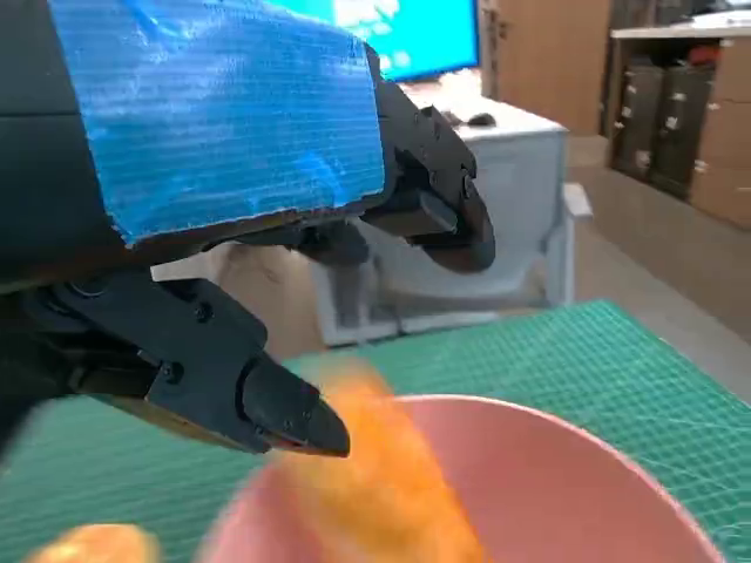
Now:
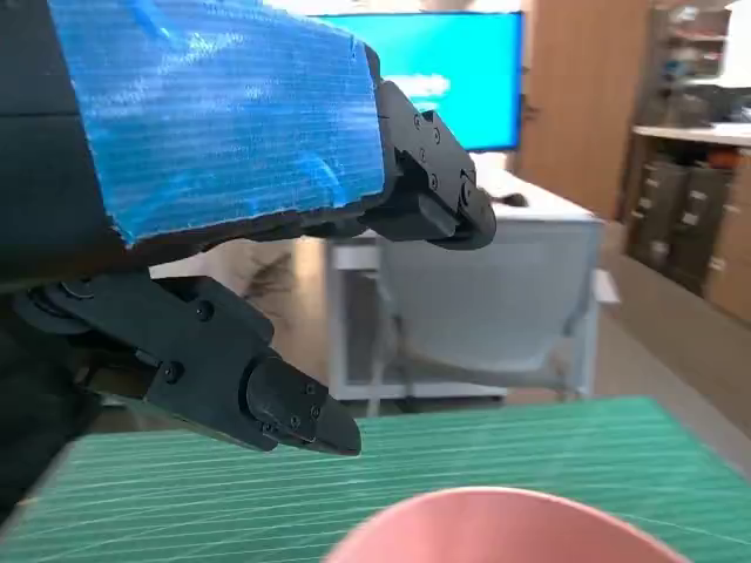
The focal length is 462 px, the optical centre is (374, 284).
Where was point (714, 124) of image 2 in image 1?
[695, 18]
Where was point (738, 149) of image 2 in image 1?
[719, 42]
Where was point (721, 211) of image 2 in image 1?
[703, 111]
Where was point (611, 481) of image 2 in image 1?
[567, 381]
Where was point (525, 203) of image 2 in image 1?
[492, 123]
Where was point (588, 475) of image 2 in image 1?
[545, 379]
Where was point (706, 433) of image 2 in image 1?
[691, 334]
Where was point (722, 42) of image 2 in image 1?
out of view
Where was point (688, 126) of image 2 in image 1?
[669, 23]
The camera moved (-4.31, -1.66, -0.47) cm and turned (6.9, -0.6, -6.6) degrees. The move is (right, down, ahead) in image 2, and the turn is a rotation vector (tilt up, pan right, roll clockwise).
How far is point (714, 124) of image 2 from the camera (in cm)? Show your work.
Match in image 1: (695, 18)
Lens distortion: small
With the camera's turn undone = (695, 18) rotated by (-6.9, 0.6, 6.6) degrees = (709, 122)
Disparity in x = 709 - 714 = -5 px, too small to triangulate
Estimated depth ≈ 255.6 cm
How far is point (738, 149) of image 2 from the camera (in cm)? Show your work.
Match in image 1: (719, 42)
Lens distortion: small
With the camera's turn undone = (719, 42) rotated by (-6.9, 0.6, 6.6) degrees = (731, 146)
Disparity in x = 731 - 738 = -7 px, too small to triangulate
Estimated depth ≈ 228.8 cm
